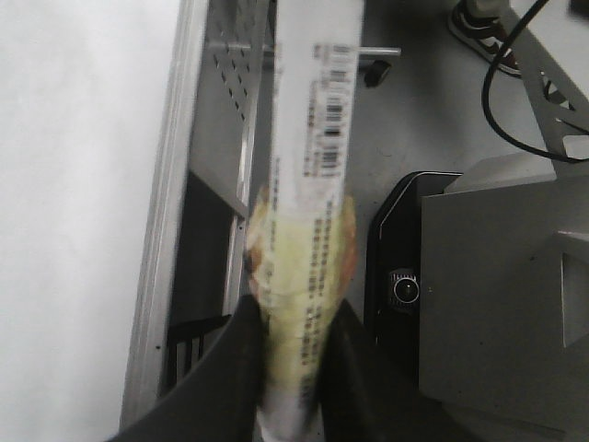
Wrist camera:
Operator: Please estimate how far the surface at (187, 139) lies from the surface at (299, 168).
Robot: 20.3 cm
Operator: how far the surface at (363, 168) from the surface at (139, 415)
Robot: 94.0 cm
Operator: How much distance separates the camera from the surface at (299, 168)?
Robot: 9.0 cm
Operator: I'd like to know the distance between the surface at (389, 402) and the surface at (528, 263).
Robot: 55.8 cm
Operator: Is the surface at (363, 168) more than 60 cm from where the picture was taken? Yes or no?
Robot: yes
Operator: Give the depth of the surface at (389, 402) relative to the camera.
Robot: 7.1 cm
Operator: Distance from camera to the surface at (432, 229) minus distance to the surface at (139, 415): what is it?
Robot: 59.3 cm
